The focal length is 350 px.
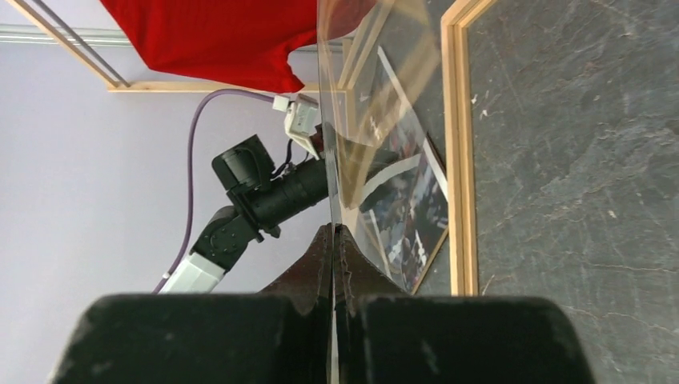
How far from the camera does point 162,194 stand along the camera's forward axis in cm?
83.3

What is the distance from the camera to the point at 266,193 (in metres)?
0.449

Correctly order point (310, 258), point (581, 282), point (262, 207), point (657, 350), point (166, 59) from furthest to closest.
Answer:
point (166, 59) > point (262, 207) > point (581, 282) > point (657, 350) > point (310, 258)

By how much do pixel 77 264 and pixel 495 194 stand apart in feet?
2.937

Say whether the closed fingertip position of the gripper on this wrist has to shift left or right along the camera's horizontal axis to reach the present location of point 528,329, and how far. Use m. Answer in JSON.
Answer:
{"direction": "right", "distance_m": 0.019}

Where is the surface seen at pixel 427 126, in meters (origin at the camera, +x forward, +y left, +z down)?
(0.472, -0.122, -0.091)

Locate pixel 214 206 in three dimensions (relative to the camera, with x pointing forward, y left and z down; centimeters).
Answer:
(85.1, 30.2, 3.1)

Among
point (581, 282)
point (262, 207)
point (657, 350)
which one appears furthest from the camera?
point (262, 207)

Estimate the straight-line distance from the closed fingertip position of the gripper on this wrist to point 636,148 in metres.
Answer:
0.186

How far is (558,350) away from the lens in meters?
0.030

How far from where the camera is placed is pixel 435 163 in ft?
1.439

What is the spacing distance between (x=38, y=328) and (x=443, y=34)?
99.6 cm

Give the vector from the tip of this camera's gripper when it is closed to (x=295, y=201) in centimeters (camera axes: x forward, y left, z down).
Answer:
(30.1, 5.4, -0.6)

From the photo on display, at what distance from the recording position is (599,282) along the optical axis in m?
0.224

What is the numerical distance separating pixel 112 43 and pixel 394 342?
3.355 feet

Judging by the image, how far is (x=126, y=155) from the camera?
826 mm

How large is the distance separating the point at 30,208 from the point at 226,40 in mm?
664

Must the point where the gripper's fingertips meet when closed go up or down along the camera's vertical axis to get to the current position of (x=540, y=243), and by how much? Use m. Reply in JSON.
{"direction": "down", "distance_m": 0.023}

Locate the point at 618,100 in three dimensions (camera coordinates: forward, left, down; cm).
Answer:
(20.7, -17.0, -5.6)

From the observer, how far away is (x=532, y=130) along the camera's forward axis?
27.8cm

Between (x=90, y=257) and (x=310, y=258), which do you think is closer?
(x=310, y=258)

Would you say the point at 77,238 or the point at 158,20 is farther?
the point at 77,238

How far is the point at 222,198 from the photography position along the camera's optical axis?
0.856 metres

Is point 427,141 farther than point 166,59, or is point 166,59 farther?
point 166,59

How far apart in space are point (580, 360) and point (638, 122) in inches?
9.12

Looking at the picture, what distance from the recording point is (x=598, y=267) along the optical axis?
0.225m
